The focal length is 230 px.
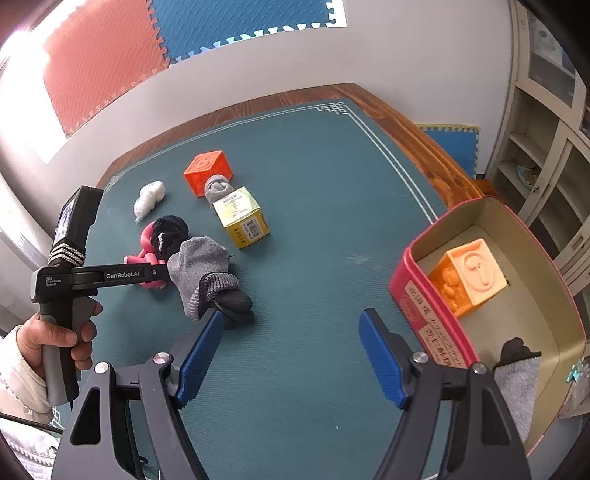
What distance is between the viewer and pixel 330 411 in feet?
0.527

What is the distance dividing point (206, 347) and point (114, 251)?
383 mm

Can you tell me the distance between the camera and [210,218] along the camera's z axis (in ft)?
1.048

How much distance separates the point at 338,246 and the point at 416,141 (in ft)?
0.992

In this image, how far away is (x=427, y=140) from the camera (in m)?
0.352

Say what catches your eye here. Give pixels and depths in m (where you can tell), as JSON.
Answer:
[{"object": "orange block", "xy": [467, 277], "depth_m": 0.146}, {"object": "red container", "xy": [490, 307]}]

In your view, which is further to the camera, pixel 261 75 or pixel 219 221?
pixel 261 75

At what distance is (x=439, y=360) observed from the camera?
150 millimetres

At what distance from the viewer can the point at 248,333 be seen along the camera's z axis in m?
0.216

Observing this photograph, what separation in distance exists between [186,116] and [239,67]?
0.255 meters

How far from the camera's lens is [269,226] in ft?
0.945

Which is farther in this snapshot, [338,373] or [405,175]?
[405,175]

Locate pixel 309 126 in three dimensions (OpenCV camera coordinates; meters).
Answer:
(0.041, -0.267, 0.428)

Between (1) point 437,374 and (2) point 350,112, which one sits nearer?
(1) point 437,374

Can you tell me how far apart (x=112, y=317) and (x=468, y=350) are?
0.423 m

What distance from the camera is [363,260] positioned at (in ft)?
0.779

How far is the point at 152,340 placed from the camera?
226mm

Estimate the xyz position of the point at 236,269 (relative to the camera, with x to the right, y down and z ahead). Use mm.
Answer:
(-62, 21, 261)
